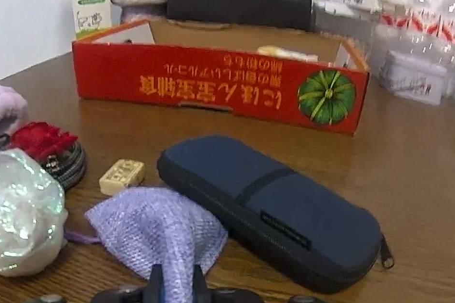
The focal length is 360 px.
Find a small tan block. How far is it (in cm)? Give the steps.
Pixel: (127, 172)
Edges: (99, 184), (144, 166)
Size in pixels = √((144 - 99)² + (184 - 166)²) = 48 px
Actual size ≈ 3.5 cm
Depth = focal length × actual size / size in pixels = 360 × 3.5 / 48 = 26.2 cm
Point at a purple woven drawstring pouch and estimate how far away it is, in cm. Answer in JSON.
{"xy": [149, 227], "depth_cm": 15.8}
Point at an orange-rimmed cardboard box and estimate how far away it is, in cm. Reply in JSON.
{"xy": [162, 62], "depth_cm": 36.7}
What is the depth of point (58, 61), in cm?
62.6
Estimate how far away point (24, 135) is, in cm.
24.8
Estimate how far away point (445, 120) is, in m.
0.411
